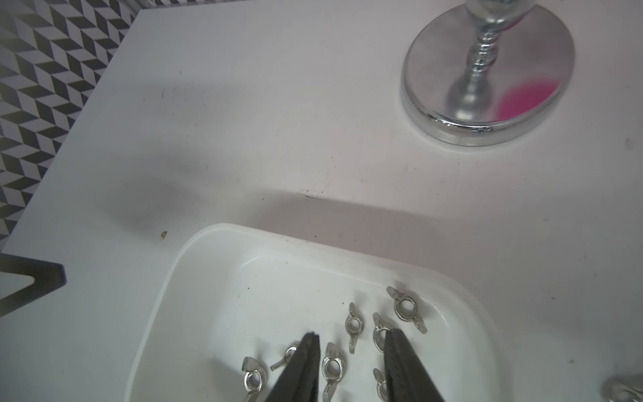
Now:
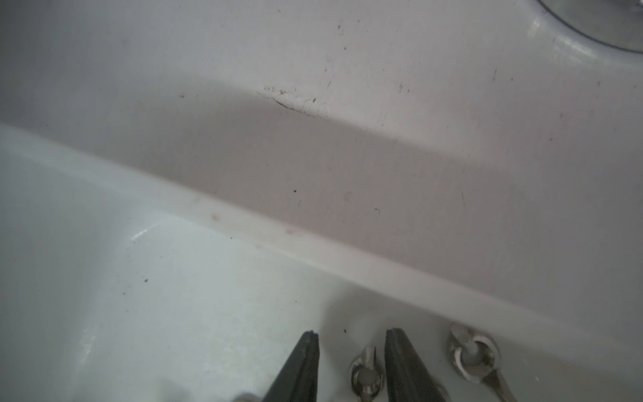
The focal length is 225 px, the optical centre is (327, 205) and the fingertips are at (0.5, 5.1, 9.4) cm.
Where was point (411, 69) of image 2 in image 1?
[366, 171]
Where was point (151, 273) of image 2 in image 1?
[250, 285]
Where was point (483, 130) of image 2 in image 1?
[403, 194]
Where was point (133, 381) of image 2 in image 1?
[241, 339]
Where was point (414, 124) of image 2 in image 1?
[370, 196]
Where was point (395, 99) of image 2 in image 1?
[359, 186]
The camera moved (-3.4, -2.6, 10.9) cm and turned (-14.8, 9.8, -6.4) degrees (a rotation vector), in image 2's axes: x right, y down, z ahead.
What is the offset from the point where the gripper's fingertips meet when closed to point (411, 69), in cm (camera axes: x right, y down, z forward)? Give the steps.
In image 1: (366, 171)
Lens distortion: small
Without the rotation = (366, 171) rotated by (14.8, -9.8, 6.4) degrees = (336, 112)
Parallax in x = 336 - 411 = -75 px
Pixels from centre = 336 - 327 = 9 px
Depth = (focal length × move right - pixels from centre × move ahead) / parallax = (225 × (-3.4) - 9 × 10.9) / (-75) = (-765 - 98.1) / (-75) = -863.1 / (-75) = 11.5 cm
Right of the camera ≈ 4.3 cm
Down from the camera ≈ -6.5 cm
From the fingertips = (right, down, depth) - fingertips = (4.3, -6.5, 11.5) - (0.5, 5.1, 9.4) = (3.8, -11.6, 2.1) cm
Would closing now pinch that exact spot? no
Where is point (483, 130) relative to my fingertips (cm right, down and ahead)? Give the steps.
In image 1: (403, 194)
Lens distortion: small
Without the rotation = (403, 194) rotated by (14.8, -9.8, 6.4) degrees = (368, 142)
Parallax in x = 368 - 483 = -115 px
Pixels from centre = 368 - 327 = 41 px
Depth = (focal length × move right - pixels from centre × move ahead) / parallax = (225 × (-3.4) - 41 × 10.9) / (-115) = (-765 - 446.9) / (-115) = -1211.9 / (-115) = 10.5 cm
Right of the camera ≈ 7.2 cm
Down from the camera ≈ -3.3 cm
From the fingertips = (right, down, depth) - fingertips = (7.2, -3.3, 10.5) - (0.5, 5.1, 9.4) = (6.7, -8.4, 1.1) cm
Would closing now pinch that exact spot? no
